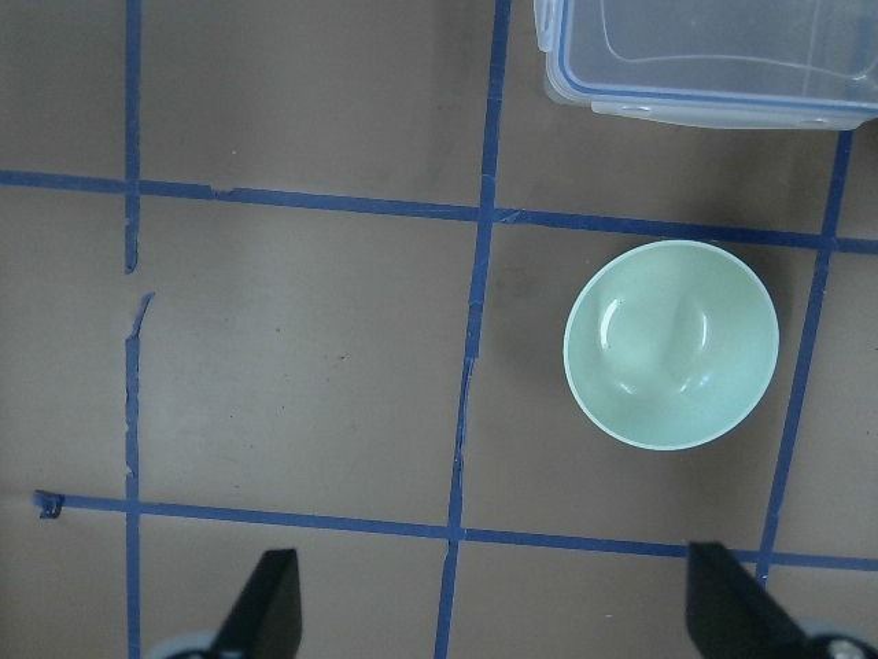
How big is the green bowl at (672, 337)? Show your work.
Physical size ≈ 13.4 cm
Edge pixels: (564, 345), (778, 345)
Size in pixels = 778 - 564 = 214 px
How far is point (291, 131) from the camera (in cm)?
43.6
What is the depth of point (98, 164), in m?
0.441
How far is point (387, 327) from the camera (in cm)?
46.0
